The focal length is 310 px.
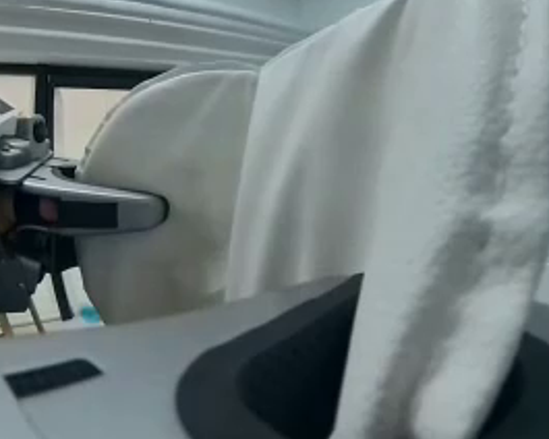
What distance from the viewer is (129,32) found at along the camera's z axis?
6.677ft

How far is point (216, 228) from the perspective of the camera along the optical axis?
236 millimetres

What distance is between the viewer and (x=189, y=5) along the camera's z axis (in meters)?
1.78

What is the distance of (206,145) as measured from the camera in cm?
22.9

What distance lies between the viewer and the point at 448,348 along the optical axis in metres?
0.07

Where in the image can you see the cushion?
(444, 237)

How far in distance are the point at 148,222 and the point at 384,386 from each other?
0.19m

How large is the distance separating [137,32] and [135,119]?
239.3 cm

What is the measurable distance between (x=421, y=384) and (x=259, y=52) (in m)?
2.89

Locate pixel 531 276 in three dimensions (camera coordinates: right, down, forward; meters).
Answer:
(0.056, 0.017, 0.057)

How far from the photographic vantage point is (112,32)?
1996 millimetres

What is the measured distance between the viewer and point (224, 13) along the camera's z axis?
1.89m

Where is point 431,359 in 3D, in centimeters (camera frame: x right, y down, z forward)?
(3.5, 3.6, 7.0)

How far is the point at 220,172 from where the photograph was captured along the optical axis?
0.751ft
